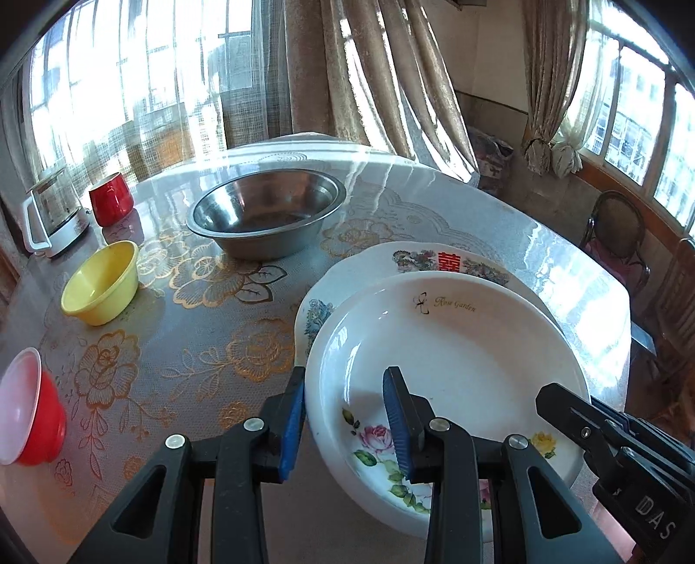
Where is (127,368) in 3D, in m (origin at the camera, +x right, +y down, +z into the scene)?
(-0.187, 0.056, 0.167)

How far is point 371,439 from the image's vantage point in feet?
0.355

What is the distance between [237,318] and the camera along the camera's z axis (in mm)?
212

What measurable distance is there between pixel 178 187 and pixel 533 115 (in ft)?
6.728

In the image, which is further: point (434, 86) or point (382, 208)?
point (434, 86)

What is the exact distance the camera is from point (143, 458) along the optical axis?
4.76 inches

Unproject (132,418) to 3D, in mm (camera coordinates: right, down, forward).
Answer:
(-160, 88, 139)

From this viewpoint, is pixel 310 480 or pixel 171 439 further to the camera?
pixel 310 480

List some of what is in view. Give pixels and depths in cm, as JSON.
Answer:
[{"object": "white plate", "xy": [448, 359], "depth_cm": 14.4}, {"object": "patterned plate", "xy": [382, 265], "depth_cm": 20.8}]

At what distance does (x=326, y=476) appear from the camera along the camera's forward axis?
0.434ft

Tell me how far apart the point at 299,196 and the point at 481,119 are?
2191mm

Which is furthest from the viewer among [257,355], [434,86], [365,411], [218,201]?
[434,86]

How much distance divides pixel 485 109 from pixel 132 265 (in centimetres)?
239.3

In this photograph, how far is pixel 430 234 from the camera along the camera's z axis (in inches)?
12.27

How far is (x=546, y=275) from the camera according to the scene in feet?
0.898

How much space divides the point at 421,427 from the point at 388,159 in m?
0.582

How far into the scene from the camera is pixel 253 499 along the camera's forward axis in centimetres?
4.7

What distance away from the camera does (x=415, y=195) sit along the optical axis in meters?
0.396
